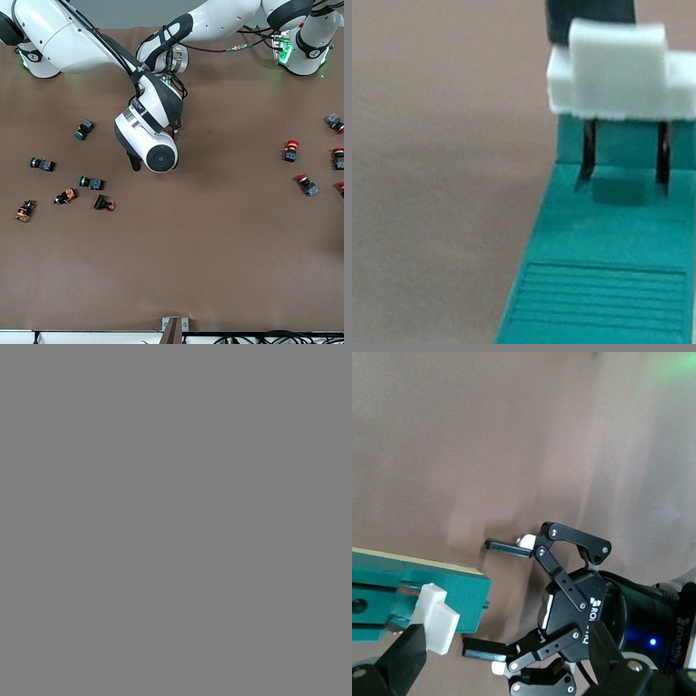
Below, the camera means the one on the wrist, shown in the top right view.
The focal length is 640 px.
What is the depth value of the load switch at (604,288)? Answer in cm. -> 14.9 cm
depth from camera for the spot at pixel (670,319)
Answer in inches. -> 5.5 in
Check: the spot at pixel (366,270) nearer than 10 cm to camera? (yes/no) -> No
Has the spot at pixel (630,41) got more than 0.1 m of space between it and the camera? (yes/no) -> Yes
